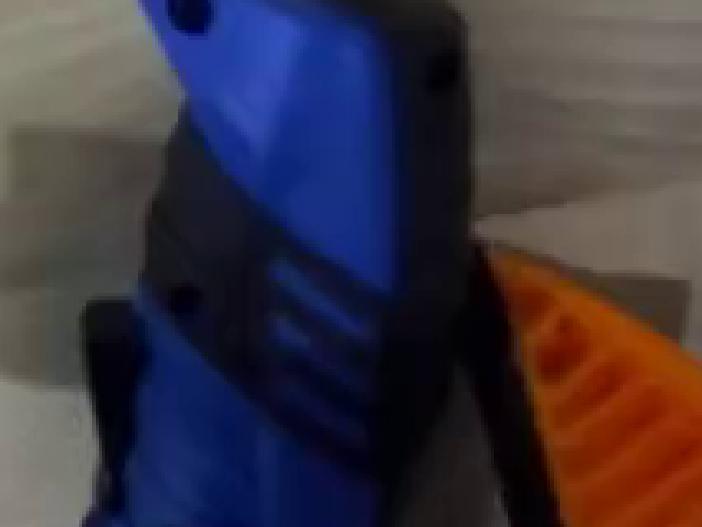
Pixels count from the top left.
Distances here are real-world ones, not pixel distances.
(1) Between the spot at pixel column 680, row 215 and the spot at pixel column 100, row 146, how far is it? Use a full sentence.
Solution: Measured point to point, the spot at pixel column 100, row 146 and the spot at pixel column 680, row 215 are 8.1 cm apart.
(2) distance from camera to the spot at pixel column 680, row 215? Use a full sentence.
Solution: The distance from the camera to the spot at pixel column 680, row 215 is 17.3 cm.
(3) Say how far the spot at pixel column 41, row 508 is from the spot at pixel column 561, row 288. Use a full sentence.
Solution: The actual distance between the spot at pixel column 41, row 508 and the spot at pixel column 561, row 288 is close to 9.3 cm.
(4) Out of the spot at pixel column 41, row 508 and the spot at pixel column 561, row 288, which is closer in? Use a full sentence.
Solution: Of the spot at pixel column 41, row 508 and the spot at pixel column 561, row 288, nearest the camera position is the spot at pixel column 561, row 288.
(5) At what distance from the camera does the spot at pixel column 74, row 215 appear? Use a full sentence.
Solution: From the lens, the spot at pixel column 74, row 215 is about 17.6 cm away.
